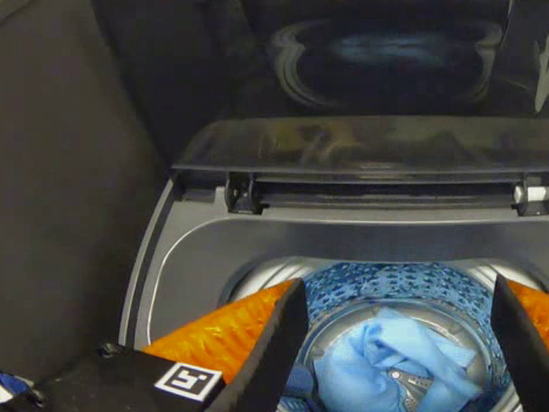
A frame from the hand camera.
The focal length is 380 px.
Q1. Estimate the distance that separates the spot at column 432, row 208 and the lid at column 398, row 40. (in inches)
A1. 6.0

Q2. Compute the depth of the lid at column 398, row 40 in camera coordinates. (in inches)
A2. 7.3

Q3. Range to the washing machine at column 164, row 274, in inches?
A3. 12.3

